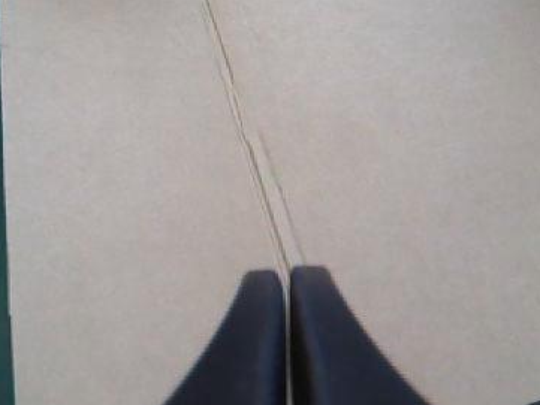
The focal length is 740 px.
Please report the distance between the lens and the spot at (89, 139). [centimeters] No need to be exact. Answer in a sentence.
The spot at (89, 139) is at a depth of 33 cm.
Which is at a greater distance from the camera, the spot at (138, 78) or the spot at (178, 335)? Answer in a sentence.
Of the spot at (138, 78) and the spot at (178, 335), the one sitting further away is the spot at (138, 78).
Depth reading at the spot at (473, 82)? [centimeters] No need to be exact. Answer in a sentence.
In this image, the depth of the spot at (473, 82) is roughly 33 cm.
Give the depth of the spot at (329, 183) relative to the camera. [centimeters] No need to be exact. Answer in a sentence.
In this image, the depth of the spot at (329, 183) is roughly 31 cm.
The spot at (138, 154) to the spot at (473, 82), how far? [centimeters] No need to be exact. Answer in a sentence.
Measured point to point, the spot at (138, 154) and the spot at (473, 82) are 15 cm apart.
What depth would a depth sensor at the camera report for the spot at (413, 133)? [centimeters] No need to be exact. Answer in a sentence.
The camera is separated from the spot at (413, 133) by 32 cm.
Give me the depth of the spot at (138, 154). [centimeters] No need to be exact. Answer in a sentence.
Measured from the camera, the spot at (138, 154) is 33 cm away.
